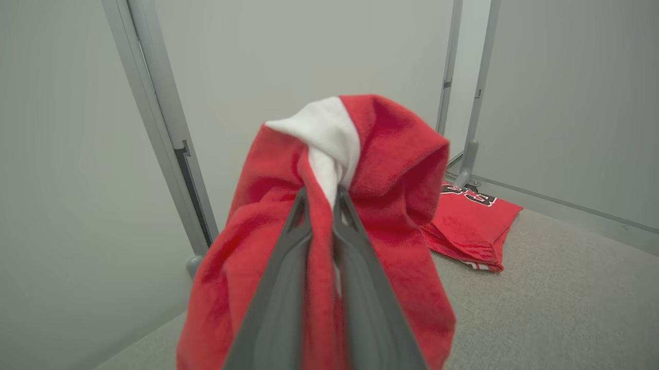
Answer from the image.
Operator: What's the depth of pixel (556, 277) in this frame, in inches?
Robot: Depth: 13.0 inches.
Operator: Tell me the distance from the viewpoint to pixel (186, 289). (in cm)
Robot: 57.8 centimetres from the camera.
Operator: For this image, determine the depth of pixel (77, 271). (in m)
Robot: It's roughly 0.423 metres from the lens.
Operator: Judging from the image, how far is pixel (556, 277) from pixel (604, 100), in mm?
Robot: About 808 millimetres.
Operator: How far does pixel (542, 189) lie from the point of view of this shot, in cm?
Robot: I'd estimate 100.2 centimetres.
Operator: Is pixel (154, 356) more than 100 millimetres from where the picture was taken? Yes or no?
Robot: yes
